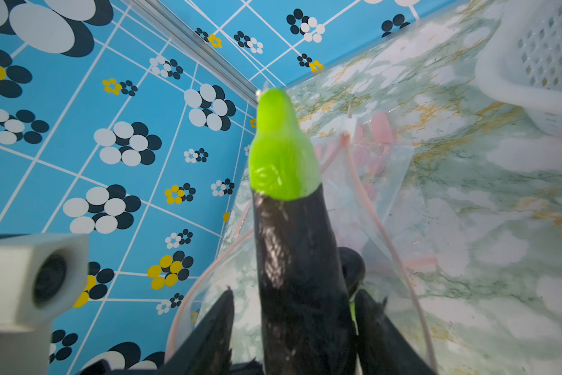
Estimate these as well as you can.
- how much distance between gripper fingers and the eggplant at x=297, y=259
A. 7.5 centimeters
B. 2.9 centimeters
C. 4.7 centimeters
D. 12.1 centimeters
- B
